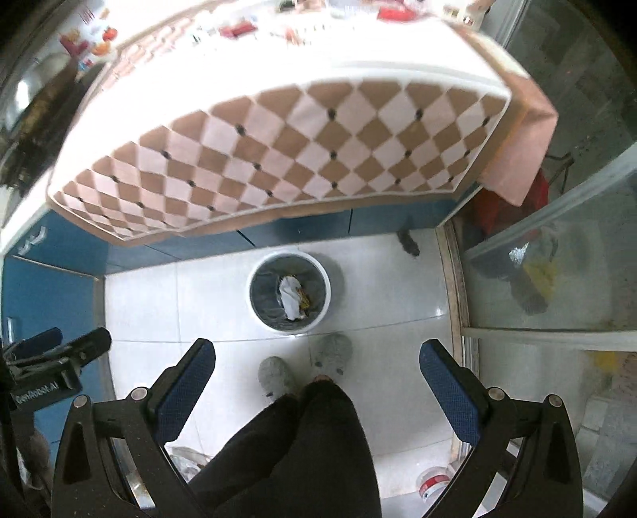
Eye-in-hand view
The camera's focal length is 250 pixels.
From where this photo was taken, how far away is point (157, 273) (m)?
approx. 1.022 m
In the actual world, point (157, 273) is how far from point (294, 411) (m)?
approx. 0.890 m
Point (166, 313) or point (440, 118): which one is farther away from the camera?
point (166, 313)
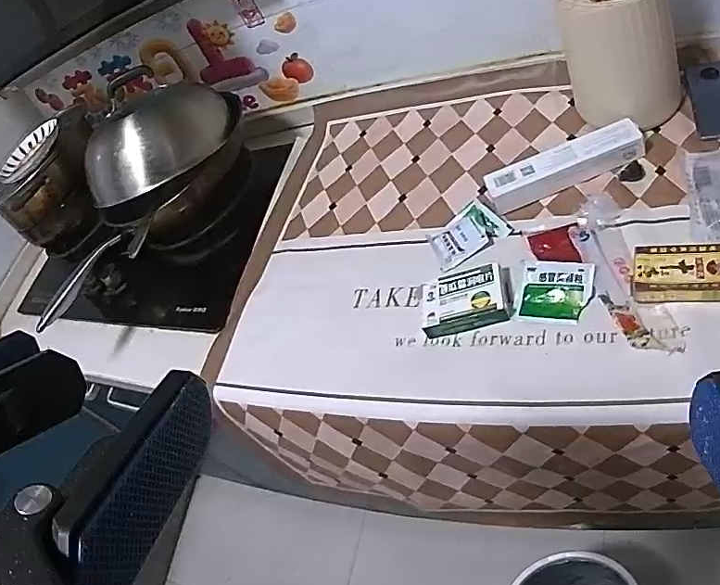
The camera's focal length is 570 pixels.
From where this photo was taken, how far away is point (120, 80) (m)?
approx. 1.101 m
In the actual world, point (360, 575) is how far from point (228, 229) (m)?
approx. 0.906 m
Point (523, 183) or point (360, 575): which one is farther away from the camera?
point (360, 575)
